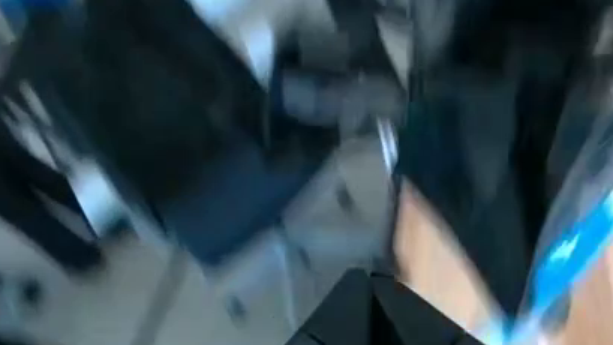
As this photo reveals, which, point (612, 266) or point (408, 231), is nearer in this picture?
point (612, 266)

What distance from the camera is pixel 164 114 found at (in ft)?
4.700

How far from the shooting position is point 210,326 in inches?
76.37

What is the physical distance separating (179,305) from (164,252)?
430mm

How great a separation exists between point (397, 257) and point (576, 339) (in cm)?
22.9

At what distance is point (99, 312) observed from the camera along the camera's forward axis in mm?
2401

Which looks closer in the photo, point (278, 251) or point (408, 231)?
point (408, 231)

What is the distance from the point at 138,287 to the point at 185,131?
1.265m

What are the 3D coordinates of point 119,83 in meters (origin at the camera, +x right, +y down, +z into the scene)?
(-0.530, -0.250, 1.412)

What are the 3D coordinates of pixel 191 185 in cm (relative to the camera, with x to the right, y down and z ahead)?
(-35.4, 4.2, 150.9)

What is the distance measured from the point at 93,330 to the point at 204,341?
76.9cm

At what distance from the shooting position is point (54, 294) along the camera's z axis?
107.14 inches

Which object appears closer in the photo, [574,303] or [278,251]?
[574,303]

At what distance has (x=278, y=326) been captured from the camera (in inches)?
69.15

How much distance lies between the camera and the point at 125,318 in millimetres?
2273

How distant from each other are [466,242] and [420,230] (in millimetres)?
475

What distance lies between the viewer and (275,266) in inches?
76.11

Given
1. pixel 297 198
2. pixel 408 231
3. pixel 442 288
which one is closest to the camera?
pixel 442 288

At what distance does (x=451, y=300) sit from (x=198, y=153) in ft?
3.529

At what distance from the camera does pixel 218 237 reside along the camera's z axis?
1.389m

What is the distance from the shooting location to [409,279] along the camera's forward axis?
1.903 ft

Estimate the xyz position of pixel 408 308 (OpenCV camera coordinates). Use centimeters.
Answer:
(1.8, 2.3, 8.1)

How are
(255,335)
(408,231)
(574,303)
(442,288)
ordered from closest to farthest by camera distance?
(574,303), (442,288), (408,231), (255,335)
